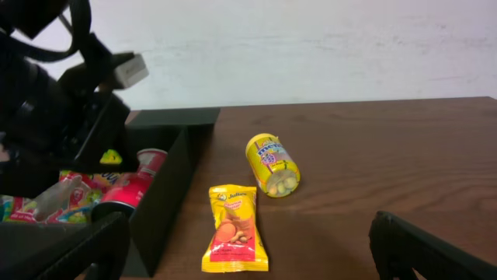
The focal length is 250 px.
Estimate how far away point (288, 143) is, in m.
0.457
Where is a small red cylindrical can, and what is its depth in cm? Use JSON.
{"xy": [121, 198], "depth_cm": 25.8}
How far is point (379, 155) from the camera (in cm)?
41.1
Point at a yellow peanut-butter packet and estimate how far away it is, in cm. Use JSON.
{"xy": [235, 253], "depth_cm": 24.9}
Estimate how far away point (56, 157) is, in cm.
18.9
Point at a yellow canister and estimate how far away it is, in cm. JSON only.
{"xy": [275, 168], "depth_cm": 31.2}
